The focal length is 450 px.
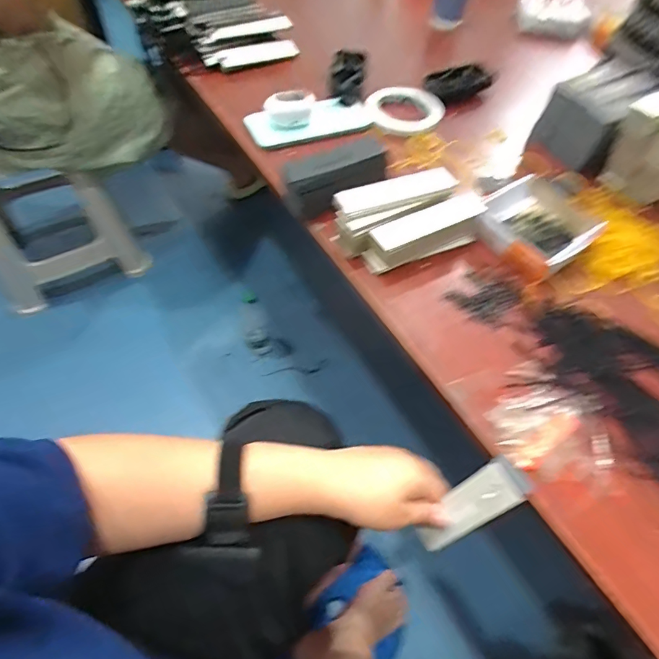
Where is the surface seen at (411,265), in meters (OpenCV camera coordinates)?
(0.088, -0.069, 0.482)

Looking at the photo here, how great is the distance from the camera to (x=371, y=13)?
123.4 cm

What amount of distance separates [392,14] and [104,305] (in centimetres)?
120.0

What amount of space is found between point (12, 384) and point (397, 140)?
1492 millimetres

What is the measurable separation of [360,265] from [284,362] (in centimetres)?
81.4

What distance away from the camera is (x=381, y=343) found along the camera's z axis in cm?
115.2

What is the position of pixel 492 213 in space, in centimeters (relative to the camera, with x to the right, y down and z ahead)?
(19.3, -13.7, 53.2)

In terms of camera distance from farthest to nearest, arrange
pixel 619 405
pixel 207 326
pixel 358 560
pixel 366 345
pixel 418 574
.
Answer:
1. pixel 207 326
2. pixel 366 345
3. pixel 418 574
4. pixel 358 560
5. pixel 619 405

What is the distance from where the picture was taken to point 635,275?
19.13 inches

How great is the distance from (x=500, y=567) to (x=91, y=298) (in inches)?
51.89

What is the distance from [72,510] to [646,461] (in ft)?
1.430

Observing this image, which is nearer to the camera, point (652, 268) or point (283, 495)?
point (283, 495)

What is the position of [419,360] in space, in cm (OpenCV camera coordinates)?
(8.2, 2.8, 40.7)

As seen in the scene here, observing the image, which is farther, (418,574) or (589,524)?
(418,574)

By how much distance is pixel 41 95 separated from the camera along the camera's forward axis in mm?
881

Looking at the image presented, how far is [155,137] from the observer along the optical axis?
1072 mm

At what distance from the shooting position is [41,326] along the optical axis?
1.379 metres

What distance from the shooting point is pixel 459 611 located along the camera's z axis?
0.977 m

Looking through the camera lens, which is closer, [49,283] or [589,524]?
[589,524]

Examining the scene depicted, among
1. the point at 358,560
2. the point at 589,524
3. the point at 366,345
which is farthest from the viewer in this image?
the point at 366,345

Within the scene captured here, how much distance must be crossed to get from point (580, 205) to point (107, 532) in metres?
0.608

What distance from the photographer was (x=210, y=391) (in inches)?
52.11

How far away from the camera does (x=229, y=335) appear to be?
125.4cm
